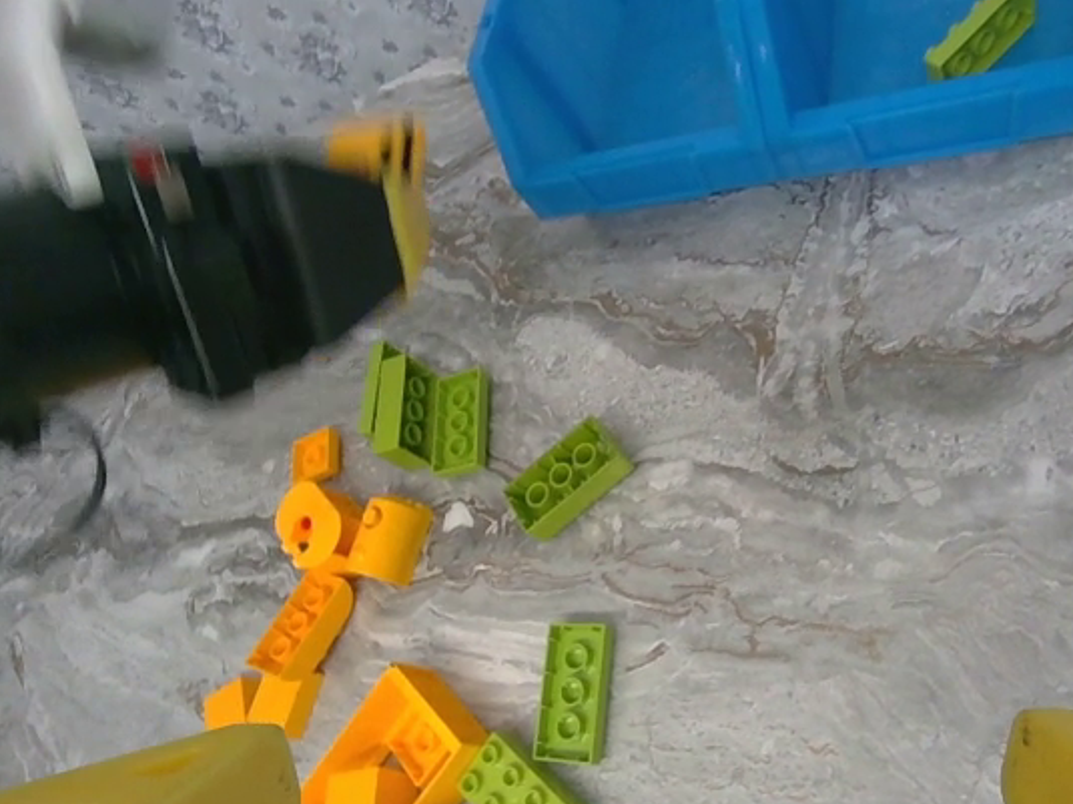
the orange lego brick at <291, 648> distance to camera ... 44 centimetres
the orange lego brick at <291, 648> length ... 6 centimetres
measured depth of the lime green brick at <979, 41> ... 39 centimetres
